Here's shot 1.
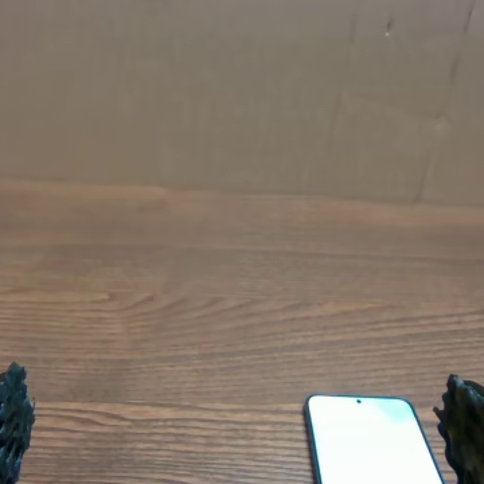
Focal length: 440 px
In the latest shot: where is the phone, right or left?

right

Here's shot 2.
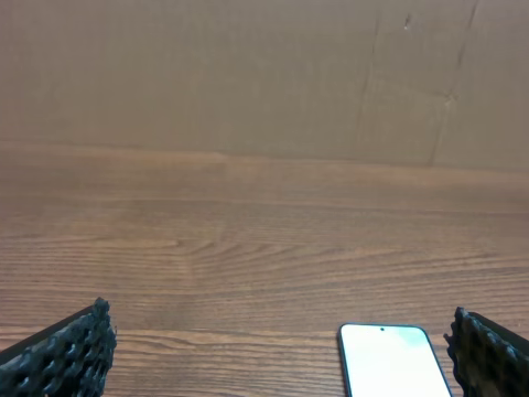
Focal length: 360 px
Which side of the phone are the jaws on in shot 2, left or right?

left

